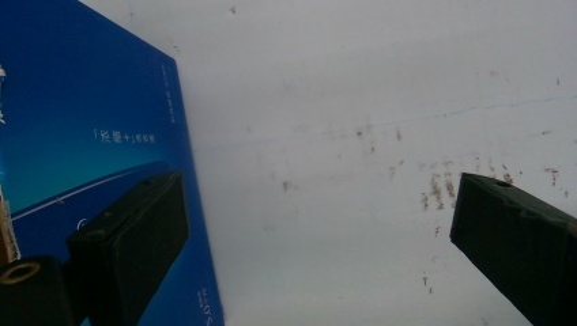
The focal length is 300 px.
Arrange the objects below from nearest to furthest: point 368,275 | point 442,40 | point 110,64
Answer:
point 110,64
point 442,40
point 368,275

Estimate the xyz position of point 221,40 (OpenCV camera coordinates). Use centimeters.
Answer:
(-5.9, -10.7, 25.4)

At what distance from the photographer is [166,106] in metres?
0.231

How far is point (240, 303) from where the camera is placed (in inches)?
10.71

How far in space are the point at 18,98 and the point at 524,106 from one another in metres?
0.314

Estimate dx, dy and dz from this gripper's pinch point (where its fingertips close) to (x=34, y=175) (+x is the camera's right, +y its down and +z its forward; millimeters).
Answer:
(-109, -3, 2)

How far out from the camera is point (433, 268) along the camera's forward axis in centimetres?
24.9

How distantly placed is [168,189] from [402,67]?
218 mm

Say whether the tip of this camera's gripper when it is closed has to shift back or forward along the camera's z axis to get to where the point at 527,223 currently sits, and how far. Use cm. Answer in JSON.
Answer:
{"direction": "back", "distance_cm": 5.0}

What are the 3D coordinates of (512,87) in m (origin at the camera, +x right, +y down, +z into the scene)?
(0.176, -0.060, 0.231)

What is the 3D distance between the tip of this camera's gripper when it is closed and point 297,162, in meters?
0.142

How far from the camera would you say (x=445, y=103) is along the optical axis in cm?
23.7

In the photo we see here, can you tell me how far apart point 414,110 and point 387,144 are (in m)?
0.035

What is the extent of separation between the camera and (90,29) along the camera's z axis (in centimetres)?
16.0

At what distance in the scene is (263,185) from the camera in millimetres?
260

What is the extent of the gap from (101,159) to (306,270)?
0.608 ft

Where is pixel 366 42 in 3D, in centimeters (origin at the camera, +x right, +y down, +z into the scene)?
(6.4, -9.9, 24.1)

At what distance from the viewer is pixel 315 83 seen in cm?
24.8

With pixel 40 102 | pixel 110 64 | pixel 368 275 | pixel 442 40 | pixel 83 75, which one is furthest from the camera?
pixel 368 275

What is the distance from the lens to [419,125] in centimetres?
24.1

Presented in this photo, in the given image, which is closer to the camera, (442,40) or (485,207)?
(485,207)

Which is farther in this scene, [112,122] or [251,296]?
[251,296]

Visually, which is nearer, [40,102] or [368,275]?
[40,102]

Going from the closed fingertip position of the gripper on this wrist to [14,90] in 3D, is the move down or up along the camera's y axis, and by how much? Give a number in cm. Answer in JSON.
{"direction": "up", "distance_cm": 3.5}

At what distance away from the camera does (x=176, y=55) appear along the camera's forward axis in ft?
0.854

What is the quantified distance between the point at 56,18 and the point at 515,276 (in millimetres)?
200

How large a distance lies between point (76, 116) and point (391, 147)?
0.214 m
